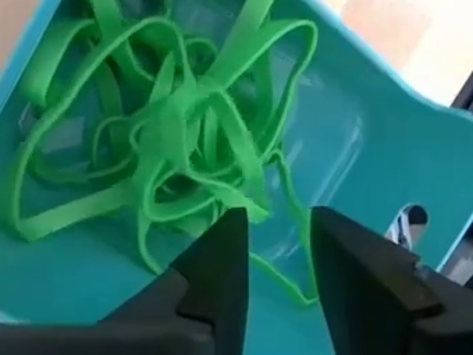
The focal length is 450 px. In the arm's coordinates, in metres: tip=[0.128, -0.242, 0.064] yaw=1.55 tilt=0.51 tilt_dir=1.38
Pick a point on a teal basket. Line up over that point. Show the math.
Teal basket: pixel (390, 152)
Spot straight below the gripper: (202, 162)
Error right in the image: about 0.087 m
Error up in the image: about -0.017 m (measured parallel to the ground, though from here the point appears above the landing spot)
Image right, in the arm's axes = (cos(yaw), sin(yaw)) = (cos(1.55), sin(1.55)) = (0.021, 1.000)
Image up, in the arm's axes = (-sin(yaw), cos(yaw)) = (-1.000, 0.021)
Move = error right * image right + error up * image up = 0.087 * (0.021, 1.000) + (-0.017) * (-1.000, 0.021) = (0.019, 0.087) m
Target = tip + move = (0.128, -0.242) + (0.019, 0.087) = (0.147, -0.155) m
Length of the move = sqrt(0.019^2 + 0.087^2) = 0.089 m
Lined up already (within 0.02 m)? 0.089 >= 0.02, so no
